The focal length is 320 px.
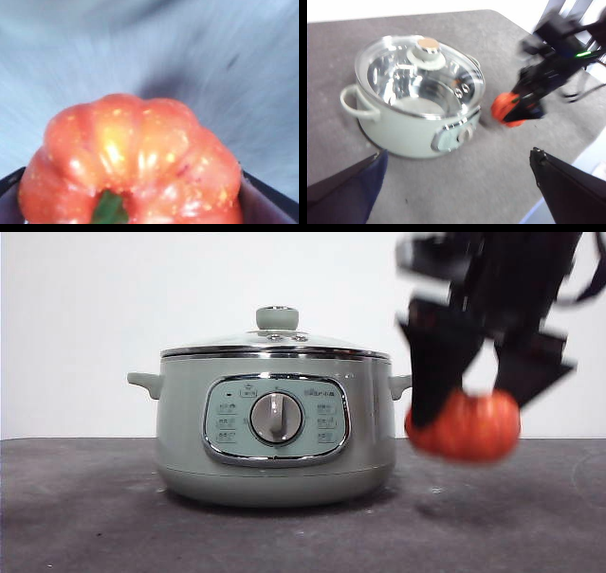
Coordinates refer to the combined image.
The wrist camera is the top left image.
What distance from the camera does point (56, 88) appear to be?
195mm

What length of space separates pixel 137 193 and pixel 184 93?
10.7 centimetres

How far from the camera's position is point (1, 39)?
0.192 m

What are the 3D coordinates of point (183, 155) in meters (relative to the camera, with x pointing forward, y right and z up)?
(0.102, 0.011, -0.014)

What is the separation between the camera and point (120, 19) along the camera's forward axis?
191 mm

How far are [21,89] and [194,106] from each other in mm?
105

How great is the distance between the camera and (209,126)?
196 millimetres

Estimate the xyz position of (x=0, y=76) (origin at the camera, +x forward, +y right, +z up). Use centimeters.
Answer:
(19.4, -9.1, 2.2)

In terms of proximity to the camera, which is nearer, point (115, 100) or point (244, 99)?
point (115, 100)

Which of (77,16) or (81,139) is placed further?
(77,16)

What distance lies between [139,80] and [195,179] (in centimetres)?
10.3

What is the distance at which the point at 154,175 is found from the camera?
98mm

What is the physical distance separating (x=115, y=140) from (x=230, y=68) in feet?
0.382

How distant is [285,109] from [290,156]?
0.091ft

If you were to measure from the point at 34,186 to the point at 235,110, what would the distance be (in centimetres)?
13.1

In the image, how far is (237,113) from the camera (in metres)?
0.195

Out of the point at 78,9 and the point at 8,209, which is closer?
the point at 8,209

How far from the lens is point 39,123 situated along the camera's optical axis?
19.6cm

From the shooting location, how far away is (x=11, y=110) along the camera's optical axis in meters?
0.196

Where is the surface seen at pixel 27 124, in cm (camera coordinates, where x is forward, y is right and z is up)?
(19.6, -7.5, -0.8)

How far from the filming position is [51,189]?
0.096 meters
